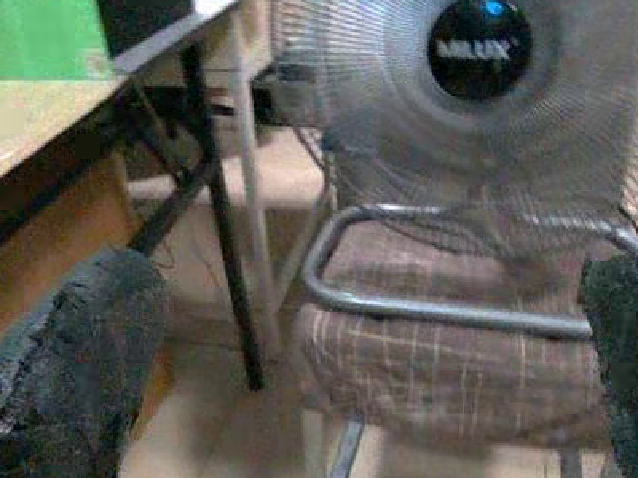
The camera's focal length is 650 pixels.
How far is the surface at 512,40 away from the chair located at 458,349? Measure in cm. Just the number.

29.6

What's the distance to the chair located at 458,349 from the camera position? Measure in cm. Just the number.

63.9

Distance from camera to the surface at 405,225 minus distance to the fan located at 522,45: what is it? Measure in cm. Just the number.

18.0

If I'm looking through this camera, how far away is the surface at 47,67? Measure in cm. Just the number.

63.9

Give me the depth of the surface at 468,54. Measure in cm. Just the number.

56.4

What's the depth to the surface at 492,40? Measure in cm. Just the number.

55.3

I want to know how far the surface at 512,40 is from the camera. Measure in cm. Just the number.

55.0

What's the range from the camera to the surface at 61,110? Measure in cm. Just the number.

59.3

